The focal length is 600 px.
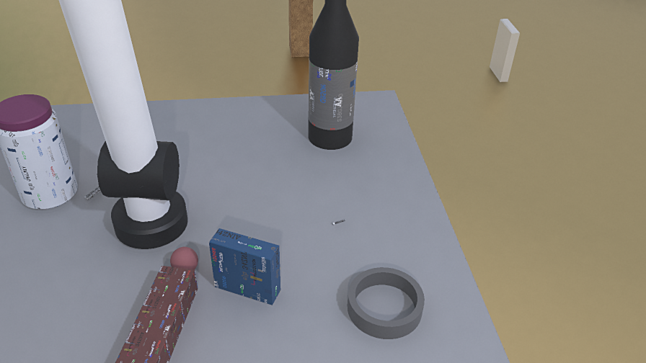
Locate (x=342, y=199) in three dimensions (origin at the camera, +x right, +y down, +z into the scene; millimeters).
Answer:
(29, 28, 904)

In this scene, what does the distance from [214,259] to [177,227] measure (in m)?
0.114

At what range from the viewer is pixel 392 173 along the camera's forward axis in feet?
3.135

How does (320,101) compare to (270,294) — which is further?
(320,101)

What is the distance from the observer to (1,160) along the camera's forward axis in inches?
37.69

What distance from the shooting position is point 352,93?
95.3 centimetres

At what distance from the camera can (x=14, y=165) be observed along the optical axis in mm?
815

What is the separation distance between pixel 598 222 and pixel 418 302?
4.642ft

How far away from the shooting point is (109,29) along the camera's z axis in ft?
1.991

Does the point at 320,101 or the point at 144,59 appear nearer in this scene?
the point at 320,101

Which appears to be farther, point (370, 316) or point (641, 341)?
point (641, 341)

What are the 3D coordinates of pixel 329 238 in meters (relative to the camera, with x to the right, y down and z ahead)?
(0.010, 0.079, 0.840)

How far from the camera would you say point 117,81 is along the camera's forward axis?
650 millimetres

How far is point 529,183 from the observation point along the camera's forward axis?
6.764ft

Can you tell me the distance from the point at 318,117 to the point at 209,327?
15.62 inches

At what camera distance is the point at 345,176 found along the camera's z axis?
0.948 metres

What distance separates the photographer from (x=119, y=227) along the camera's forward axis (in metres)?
0.799

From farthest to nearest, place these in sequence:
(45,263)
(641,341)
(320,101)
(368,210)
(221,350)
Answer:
(641,341) > (320,101) > (368,210) > (45,263) > (221,350)

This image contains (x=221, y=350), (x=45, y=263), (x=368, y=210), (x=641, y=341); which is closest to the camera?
(x=221, y=350)

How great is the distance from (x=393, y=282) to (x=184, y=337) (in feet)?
0.874

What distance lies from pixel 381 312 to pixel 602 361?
1040mm

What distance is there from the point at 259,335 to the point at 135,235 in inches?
8.76

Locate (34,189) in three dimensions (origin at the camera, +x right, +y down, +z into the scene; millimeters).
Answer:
(-405, 12, 839)
